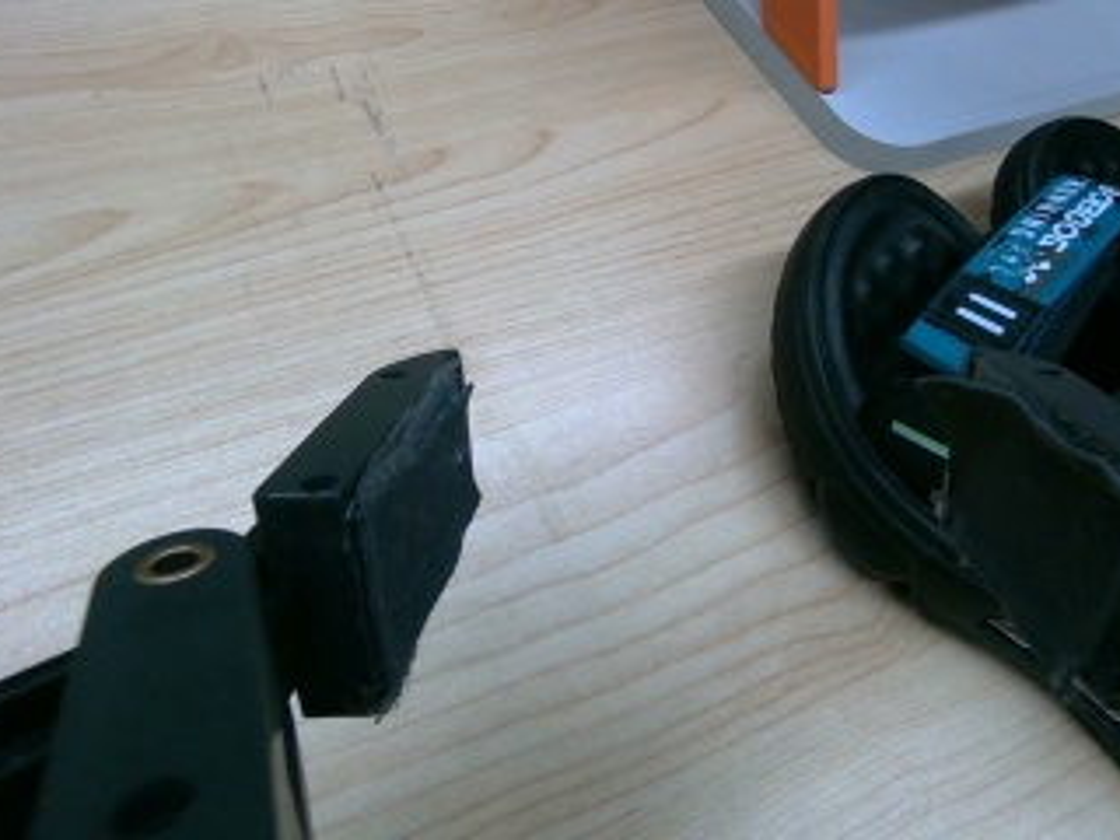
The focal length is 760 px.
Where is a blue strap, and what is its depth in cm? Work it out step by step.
Location: (1013, 306)
Endpoints: (989, 242), (1076, 328)
Size in pixels = √((1076 - 989)² + (328 - 242)²) = 122 px
Actual size ≈ 2.4 cm
Depth = focal length × actual size / size in pixels = 760 × 2.4 / 122 = 15.0 cm
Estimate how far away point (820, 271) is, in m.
0.17
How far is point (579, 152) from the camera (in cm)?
23.2
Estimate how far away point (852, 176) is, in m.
0.25
